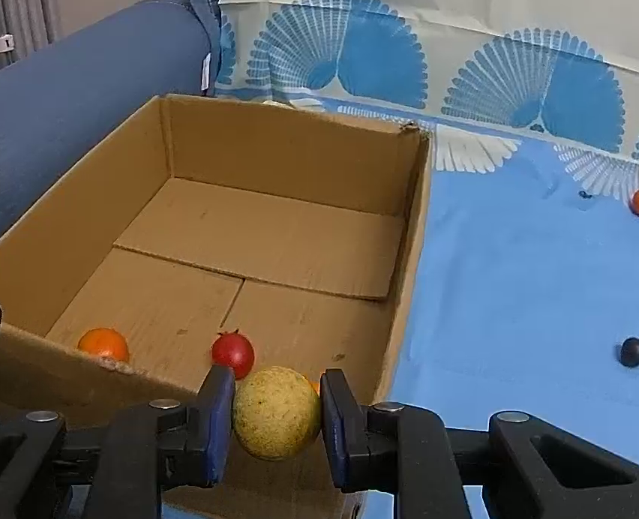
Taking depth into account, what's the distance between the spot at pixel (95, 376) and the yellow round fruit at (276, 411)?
198 mm.
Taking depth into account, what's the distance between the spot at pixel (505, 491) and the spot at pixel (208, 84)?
786 mm.
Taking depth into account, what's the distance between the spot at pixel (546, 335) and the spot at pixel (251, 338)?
265 mm.
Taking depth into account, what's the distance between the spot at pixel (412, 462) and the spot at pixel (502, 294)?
476 mm.
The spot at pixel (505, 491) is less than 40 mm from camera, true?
No.
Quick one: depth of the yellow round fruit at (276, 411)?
125 mm.
